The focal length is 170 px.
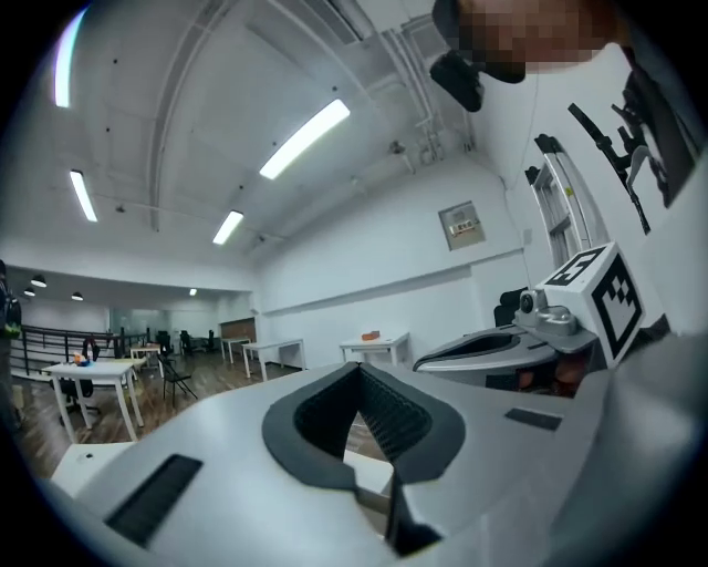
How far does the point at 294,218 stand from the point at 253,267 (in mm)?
2412

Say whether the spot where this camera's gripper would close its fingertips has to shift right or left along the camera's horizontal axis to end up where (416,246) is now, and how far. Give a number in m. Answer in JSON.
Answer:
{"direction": "right", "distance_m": 0.798}

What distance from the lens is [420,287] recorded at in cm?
219.0

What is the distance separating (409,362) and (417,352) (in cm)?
19.2

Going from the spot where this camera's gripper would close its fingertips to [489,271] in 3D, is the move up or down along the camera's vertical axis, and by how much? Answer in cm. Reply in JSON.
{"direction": "up", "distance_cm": 15.9}

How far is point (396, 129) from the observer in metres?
1.736

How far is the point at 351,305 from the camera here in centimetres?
276.4

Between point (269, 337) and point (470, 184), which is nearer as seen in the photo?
point (470, 184)

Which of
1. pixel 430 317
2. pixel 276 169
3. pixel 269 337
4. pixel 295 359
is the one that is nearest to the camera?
pixel 276 169

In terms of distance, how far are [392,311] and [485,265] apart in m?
1.375

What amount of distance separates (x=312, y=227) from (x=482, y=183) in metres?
3.033

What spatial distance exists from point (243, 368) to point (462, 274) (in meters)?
5.097

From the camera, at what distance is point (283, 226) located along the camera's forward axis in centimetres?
330.6

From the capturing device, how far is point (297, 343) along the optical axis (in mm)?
3432

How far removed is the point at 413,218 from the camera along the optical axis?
7.261 feet

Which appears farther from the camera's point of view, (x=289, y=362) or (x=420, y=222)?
(x=289, y=362)

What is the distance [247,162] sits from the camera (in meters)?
1.929

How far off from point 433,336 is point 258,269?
4699 mm

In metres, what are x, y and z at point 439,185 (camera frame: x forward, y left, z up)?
(2.027, -1.162, 1.337)

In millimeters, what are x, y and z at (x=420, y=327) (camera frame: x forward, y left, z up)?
(2146, -868, -630)

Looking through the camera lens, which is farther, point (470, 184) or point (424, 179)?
point (424, 179)

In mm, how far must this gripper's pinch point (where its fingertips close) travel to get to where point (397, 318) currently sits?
2345

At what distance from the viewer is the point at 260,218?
3131 mm

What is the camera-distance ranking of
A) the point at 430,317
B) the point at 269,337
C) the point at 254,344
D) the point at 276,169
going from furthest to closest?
the point at 269,337, the point at 254,344, the point at 430,317, the point at 276,169

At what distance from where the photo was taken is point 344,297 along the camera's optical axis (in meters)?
2.852

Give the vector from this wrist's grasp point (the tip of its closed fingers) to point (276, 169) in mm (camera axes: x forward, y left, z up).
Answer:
(1521, 946, 1342)

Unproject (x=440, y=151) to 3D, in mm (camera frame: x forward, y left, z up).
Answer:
(1872, -1186, 1833)
